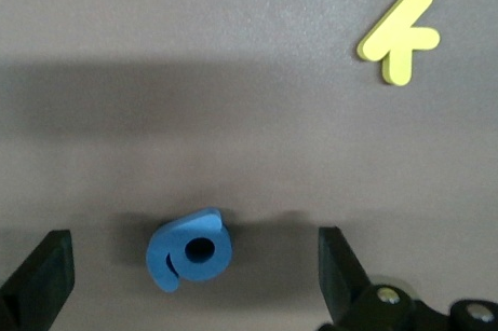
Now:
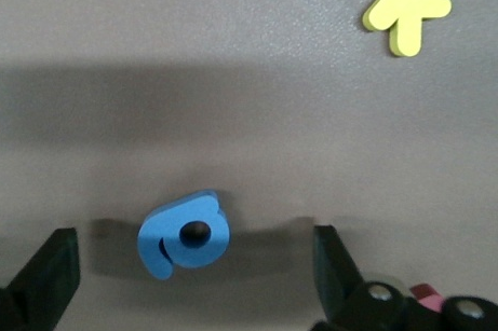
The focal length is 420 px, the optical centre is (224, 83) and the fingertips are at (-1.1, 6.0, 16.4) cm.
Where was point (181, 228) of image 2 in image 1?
[187, 244]
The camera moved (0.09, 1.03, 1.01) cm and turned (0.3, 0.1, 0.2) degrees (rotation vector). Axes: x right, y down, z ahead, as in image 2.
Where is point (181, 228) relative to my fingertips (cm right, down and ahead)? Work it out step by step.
Same point in image 1: (187, 244)
Lens distortion: small
Corrected for the turn = (187, 244) rotated by (-0.3, -0.1, -0.2) degrees = (187, 247)
Parallax in y = 247 - 228 = 19 px
Pixels from centre = 247 - 83 = 164 px
Depth = (focal length * move down - pixels from centre * move ahead) / parallax = (420 * 1.03 - 164 * 1.01) / 19 = (432.6 - 165.64) / 19 = 266.96 / 19 = 14.1 cm
Right of the camera = (x - centre x) * depth / focal length = (181 - 224) * 14.1 / 420 = -1.4 cm
Down from the camera = (y - centre y) * depth / focal length = (228 - 83) * 14.1 / 420 = 4.9 cm
Offset = (right, down, depth) - fingertips = (-1.4, 4.9, 14.1) - (-1.1, 6.0, 16.4) = (-0.3, -1.1, -2.3) cm
If I closed now, would that point be between the fingertips? maybe
